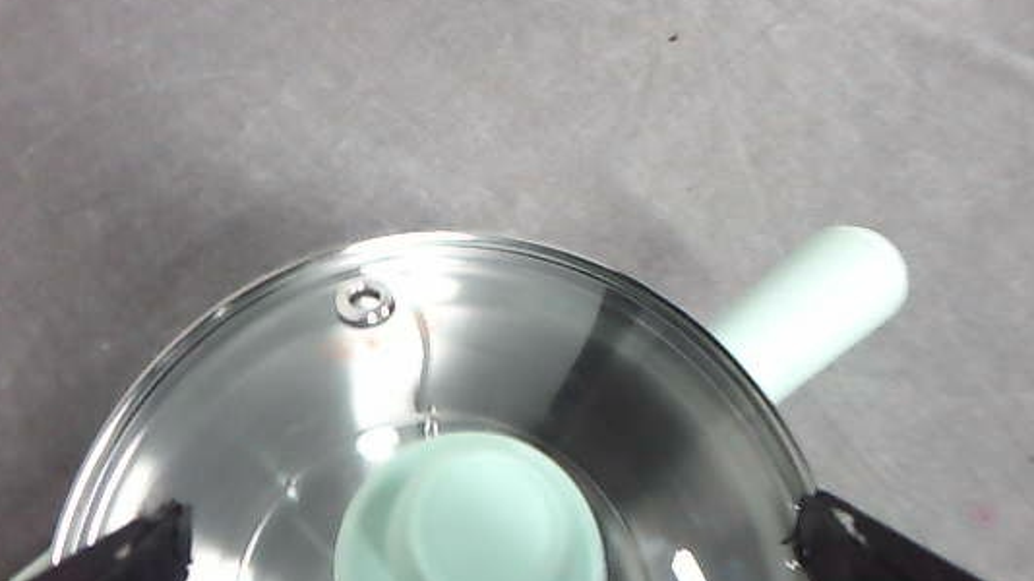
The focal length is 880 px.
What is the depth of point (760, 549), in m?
0.200
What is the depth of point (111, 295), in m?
0.350
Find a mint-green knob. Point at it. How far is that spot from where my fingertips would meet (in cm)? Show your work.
Where the fingertips would meet: pixel (503, 523), depth ≈ 12.3 cm
Mint-green knob: pixel (473, 570), depth ≈ 13.9 cm
Ahead = object depth - fingertip depth = 13.9 - 12.3 = 1.6 cm
Right of the fingertips ≈ -0.5 cm
Down from the fingertips ≈ 1.1 cm
Total distance = sqrt(ahead^2 + right^2 + down^2) = sqrt(1.6^2 + (-0.5)^2 + 1.1^2) = 2.0 cm
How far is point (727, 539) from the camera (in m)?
0.209
